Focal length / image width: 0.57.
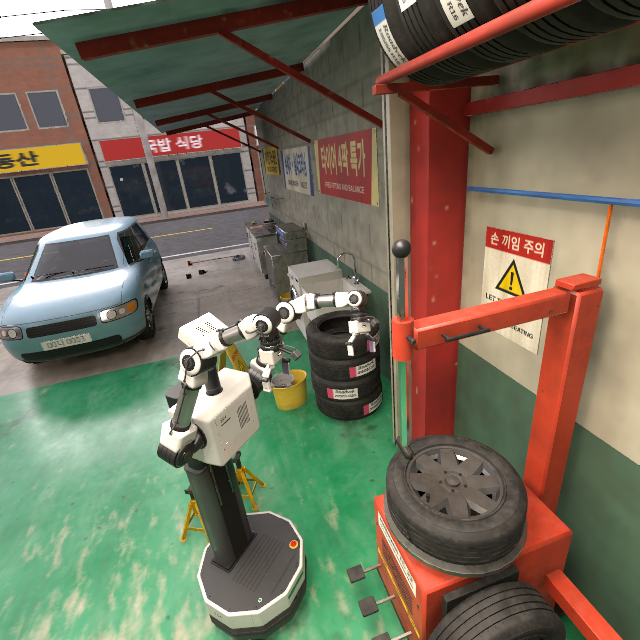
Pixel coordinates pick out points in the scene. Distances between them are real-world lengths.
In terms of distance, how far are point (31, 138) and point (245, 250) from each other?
1361.3 cm

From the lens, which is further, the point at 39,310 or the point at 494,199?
the point at 39,310

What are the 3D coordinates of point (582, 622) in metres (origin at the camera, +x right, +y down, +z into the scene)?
(1.048, 1.208, 1.497)

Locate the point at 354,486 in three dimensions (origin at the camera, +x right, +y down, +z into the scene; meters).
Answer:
(0.244, 1.179, 2.656)

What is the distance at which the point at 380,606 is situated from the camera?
6.396 ft

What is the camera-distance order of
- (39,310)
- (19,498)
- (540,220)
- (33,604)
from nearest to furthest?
(540,220) < (33,604) < (19,498) < (39,310)

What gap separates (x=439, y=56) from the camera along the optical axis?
1176 millimetres

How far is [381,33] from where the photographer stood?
136.5 cm

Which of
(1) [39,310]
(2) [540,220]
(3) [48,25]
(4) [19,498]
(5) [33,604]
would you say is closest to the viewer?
(2) [540,220]

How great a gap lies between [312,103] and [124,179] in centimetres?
1672.6

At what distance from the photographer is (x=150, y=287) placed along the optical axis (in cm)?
567.7

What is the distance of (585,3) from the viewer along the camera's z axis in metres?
0.84

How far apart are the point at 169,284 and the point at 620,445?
25.334ft

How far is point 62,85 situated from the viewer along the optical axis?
1585.4 centimetres

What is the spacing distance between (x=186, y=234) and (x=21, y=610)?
1248.8 centimetres

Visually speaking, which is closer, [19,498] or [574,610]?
[574,610]

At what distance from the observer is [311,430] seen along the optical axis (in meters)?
3.24

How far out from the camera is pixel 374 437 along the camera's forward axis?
3080mm

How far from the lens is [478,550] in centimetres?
137.0

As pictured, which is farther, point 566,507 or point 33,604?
point 33,604

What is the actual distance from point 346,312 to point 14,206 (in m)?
20.03

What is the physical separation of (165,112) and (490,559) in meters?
6.23

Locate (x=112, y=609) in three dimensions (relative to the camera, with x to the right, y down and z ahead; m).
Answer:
(-1.148, 1.602, 2.076)
